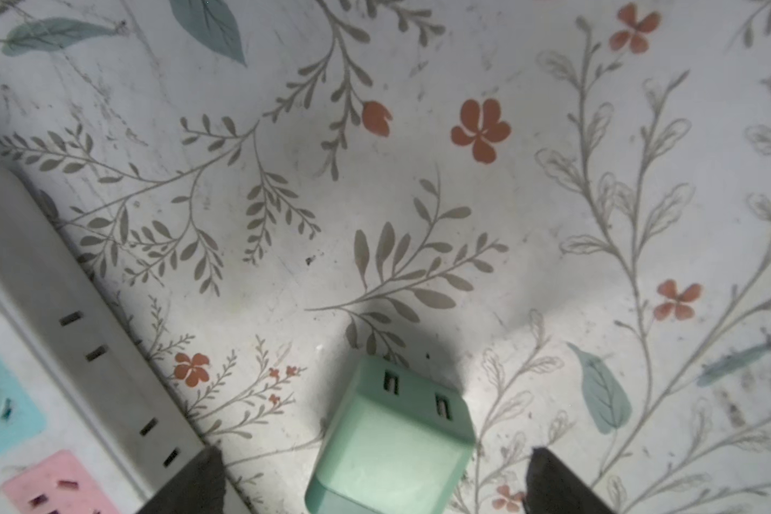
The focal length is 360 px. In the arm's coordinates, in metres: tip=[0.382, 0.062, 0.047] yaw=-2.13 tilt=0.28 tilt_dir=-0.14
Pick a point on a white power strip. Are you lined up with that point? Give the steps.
White power strip: at (18, 281)
Spot straight below the gripper: (377, 433)
Gap right in the picture ≈ -0.107 m
Gap up in the picture ≈ 0.041 m
Picture right, in the arm's axes = (cos(yaw), sin(yaw)) = (cos(-2.13), sin(-2.13)) = (-0.531, -0.848)
Picture up, in the arm's axes = (-sin(yaw), cos(yaw)) = (0.848, -0.531)
Move = gap right * picture right + gap up * picture up = -0.107 * (-0.531, -0.848) + 0.041 * (0.848, -0.531) = (0.092, 0.069) m
Target = tip + move = (0.382, 0.062) + (0.092, 0.069) = (0.474, 0.131) m
Distance to move = sqrt(0.092^2 + 0.069^2) = 0.115 m
Lined up (within 0.02 m)? 0.115 >= 0.02, so no
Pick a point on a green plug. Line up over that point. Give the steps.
Green plug: at (390, 450)
Spot straight below the gripper: (377, 433)
Gap right in the picture ≈ 0.004 m
Gap up in the picture ≈ -0.006 m
Picture right, in the arm's axes = (cos(yaw), sin(yaw)) = (cos(-2.13), sin(-2.13)) = (-0.531, -0.848)
Picture up, in the arm's axes = (-sin(yaw), cos(yaw)) = (0.848, -0.531)
Move = gap right * picture right + gap up * picture up = 0.004 * (-0.531, -0.848) + (-0.006) * (0.848, -0.531) = (-0.007, 0.000) m
Target = tip + move = (0.382, 0.062) + (-0.007, 0.000) = (0.375, 0.062) m
Distance to move = sqrt((-0.007)^2 + 0.000^2) = 0.007 m
Lined up before the move (within 0.02 m)? 0.007 < 0.02, so yes
